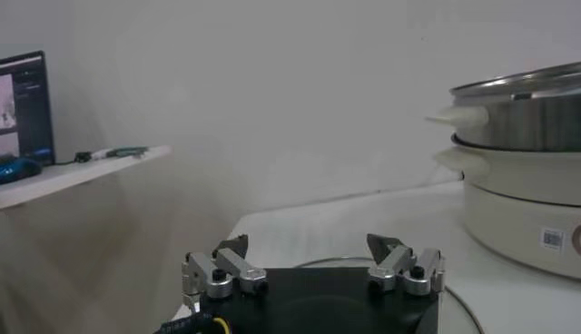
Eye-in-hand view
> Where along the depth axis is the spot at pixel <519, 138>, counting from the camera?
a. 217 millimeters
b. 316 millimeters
b
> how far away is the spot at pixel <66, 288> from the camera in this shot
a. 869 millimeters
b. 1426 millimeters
a
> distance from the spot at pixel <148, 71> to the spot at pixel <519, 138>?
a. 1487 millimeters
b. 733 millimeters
b
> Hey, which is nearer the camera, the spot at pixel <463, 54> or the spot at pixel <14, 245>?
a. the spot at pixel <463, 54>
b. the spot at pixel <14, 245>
a
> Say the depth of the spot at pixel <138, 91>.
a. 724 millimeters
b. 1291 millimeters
a
